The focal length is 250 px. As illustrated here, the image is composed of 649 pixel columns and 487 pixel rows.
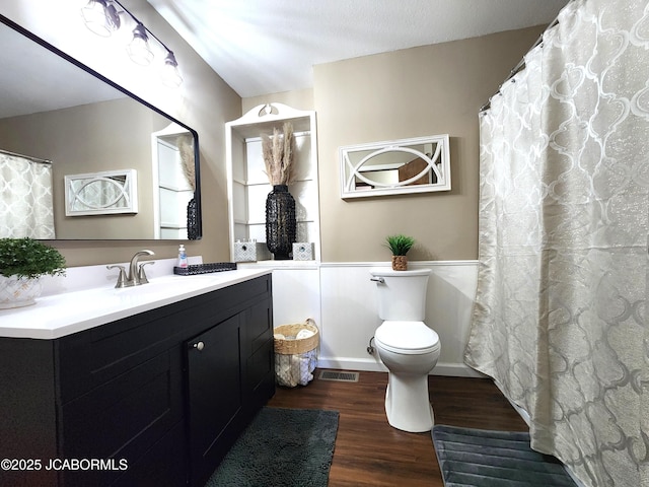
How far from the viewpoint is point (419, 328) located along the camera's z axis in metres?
1.53

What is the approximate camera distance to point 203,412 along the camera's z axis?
1.00 m

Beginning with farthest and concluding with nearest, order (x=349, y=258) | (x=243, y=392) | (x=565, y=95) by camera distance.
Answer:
(x=349, y=258) → (x=243, y=392) → (x=565, y=95)

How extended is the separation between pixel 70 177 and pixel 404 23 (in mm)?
2055

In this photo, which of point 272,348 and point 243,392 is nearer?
point 243,392

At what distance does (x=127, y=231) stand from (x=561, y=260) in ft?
6.53

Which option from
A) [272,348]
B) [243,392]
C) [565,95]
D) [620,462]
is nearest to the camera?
[620,462]

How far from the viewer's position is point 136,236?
1336mm

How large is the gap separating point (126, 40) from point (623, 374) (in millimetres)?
2524

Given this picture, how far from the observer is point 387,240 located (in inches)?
76.0

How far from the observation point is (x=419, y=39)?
1.80 metres

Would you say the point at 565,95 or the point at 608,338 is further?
the point at 565,95

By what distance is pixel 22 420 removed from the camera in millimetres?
567

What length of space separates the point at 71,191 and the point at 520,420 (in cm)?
247

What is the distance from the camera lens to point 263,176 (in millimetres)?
2398

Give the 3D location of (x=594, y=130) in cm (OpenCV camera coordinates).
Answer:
(94, -39, 88)

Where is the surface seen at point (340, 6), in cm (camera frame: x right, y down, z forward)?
(9, -143, 153)

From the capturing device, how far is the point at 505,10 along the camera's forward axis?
63.0 inches

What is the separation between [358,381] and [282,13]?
2.47 metres

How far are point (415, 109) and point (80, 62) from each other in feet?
6.30

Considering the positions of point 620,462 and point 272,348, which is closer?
point 620,462

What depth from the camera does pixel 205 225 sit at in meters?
1.90

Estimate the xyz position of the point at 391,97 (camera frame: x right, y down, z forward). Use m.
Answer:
(0.51, -1.10, 1.92)
